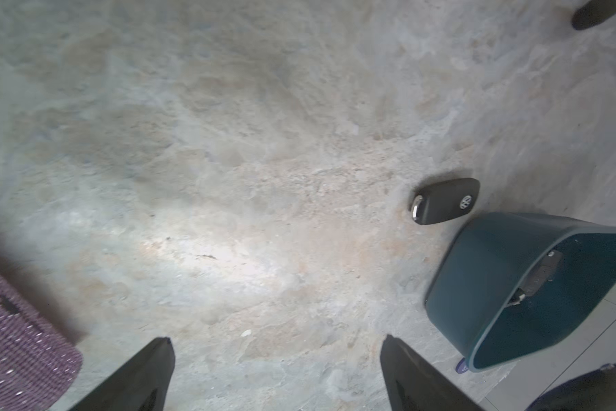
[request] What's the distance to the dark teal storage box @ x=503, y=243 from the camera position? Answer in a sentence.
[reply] The range from the camera to the dark teal storage box @ x=503, y=243 is 207 mm.
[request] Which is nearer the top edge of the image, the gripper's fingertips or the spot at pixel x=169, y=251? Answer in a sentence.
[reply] The spot at pixel x=169, y=251 is closer to the top edge than the gripper's fingertips.
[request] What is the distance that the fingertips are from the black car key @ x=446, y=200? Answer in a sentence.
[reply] The distance from the fingertips to the black car key @ x=446, y=200 is 185 mm.
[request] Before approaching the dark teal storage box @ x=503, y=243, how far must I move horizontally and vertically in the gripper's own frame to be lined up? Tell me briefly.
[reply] Move 204 mm to the right and 26 mm down.
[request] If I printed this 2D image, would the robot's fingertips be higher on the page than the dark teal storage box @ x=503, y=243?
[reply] No.
